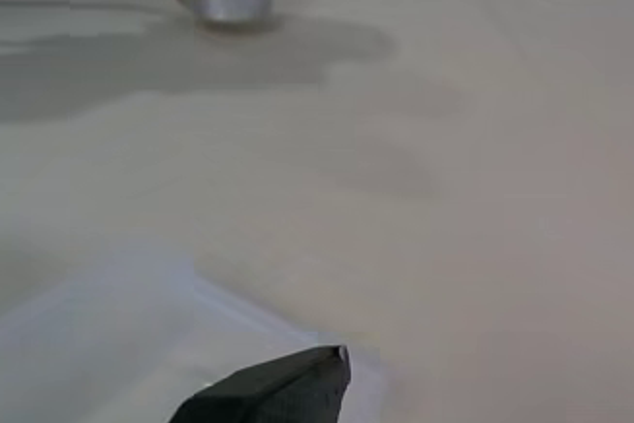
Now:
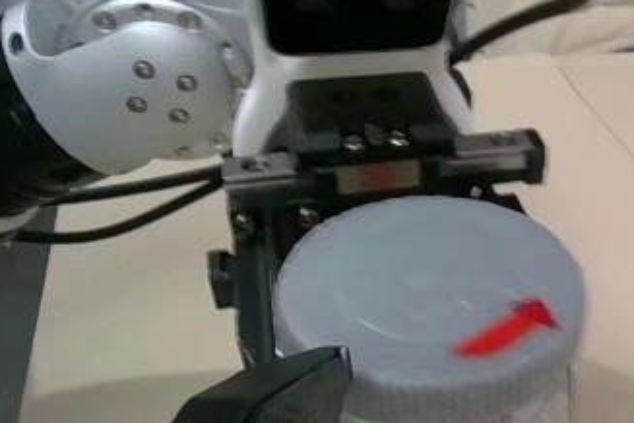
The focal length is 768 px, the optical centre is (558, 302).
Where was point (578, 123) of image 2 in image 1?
out of view
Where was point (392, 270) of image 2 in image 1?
out of view
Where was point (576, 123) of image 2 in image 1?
out of view
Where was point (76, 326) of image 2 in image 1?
out of view
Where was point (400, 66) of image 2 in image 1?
out of view
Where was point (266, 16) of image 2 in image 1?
out of view
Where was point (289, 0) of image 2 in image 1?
out of view
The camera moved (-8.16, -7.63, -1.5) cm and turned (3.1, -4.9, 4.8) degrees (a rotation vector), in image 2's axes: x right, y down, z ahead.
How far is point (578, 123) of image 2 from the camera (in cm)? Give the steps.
In image 1: out of view, so can't triangulate
Depth ≈ 62.0 cm
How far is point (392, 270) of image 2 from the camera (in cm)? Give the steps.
In image 1: out of view, so can't triangulate
Depth ≈ 12.5 cm
